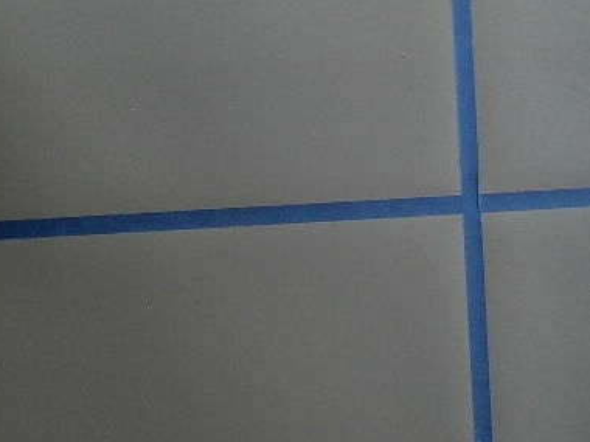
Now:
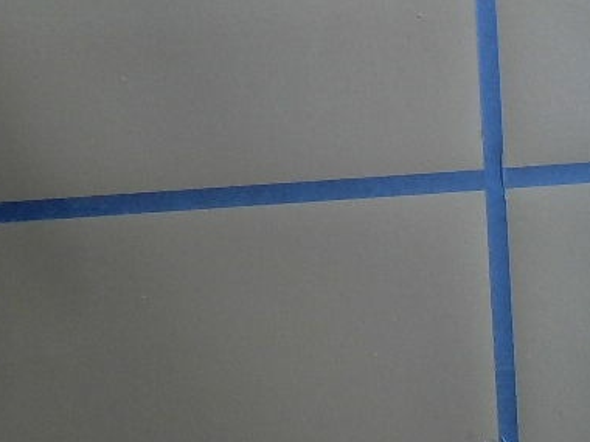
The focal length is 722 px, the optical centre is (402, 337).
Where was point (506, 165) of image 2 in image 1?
[482, 191]
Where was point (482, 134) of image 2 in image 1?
[460, 162]
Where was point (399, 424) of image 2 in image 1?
[382, 429]
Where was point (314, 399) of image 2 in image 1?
[303, 405]
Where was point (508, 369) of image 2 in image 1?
[483, 379]
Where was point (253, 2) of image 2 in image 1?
[252, 40]
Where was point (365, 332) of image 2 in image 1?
[351, 343]
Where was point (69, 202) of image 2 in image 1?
[78, 220]
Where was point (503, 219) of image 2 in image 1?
[480, 240]
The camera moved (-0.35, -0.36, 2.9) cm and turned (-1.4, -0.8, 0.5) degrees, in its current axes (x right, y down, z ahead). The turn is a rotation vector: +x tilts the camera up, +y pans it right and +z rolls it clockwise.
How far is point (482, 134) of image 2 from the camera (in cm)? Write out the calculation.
In image 1: (460, 162)
Lens distortion: small
With the camera's turn undone = (460, 162) rotated by (1.4, 0.8, -0.5) degrees = (469, 142)
Disparity in x = 469 - 482 = -13 px
Pixels from centre = 469 - 402 = 67 px
Depth = (focal length · move right - pixels from centre · move ahead) / disparity = (722 · (-0.35) - 67 · 2.9) / (-13) = (-252.7 - 194.3) / (-13) = -447 / (-13) = 34.4 cm
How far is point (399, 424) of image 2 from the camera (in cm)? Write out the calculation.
In image 1: (382, 429)
Lens distortion: small
With the camera's turn undone = (382, 429) rotated by (1.4, 0.8, -0.5) degrees = (393, 411)
Disparity in y = 411 - 424 = -13 px
Pixels from centre = 411 - 337 = 74 px
Depth = (focal length · move down - pixels from centre · move ahead) / disparity = (722 · (-0.36) - 74 · 2.9) / (-13) = (-259.92 - 214.6) / (-13) = -474.52 / (-13) = 36.5 cm
